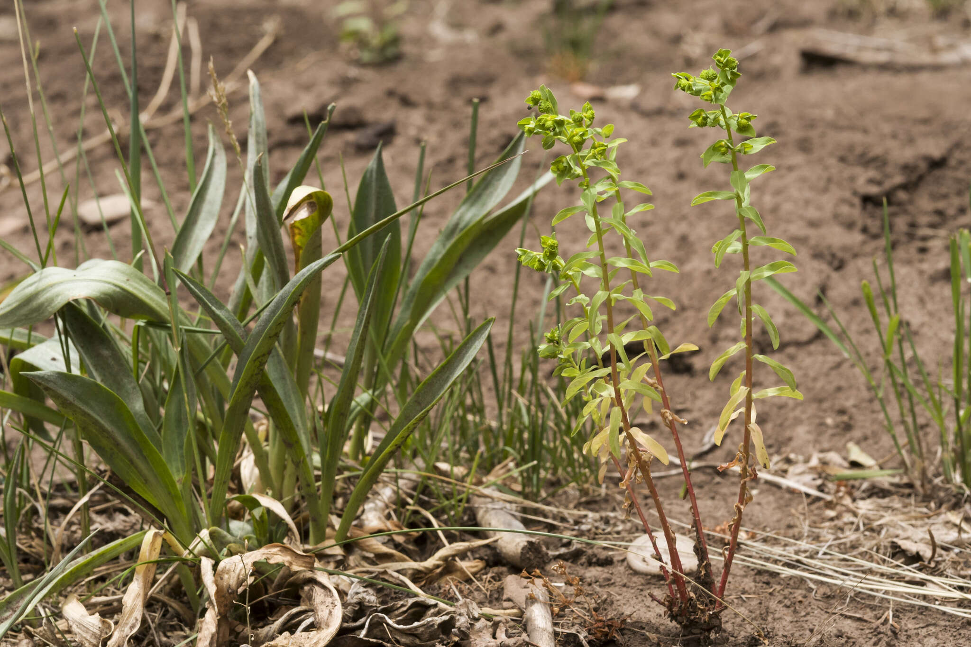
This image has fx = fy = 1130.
How distant is the green flower cluster located at (567, 134) from the red plant stem located at (750, 380)? 115mm
In the real world, how wide is the green flower cluster located at (567, 134)? 26mm
The red plant stem located at (750, 380): how long? 187mm
How much is the width of the euphorbia plant located at (615, 341)? 92mm
Measure longest side of the green leaf located at (347, 387). 118mm
Estimate, in the real 3D scene, the distance from the euphorbia plant located at (615, 341) to the green leaf located at (347, 387). 120mm
length the euphorbia plant located at (615, 341) please 198mm
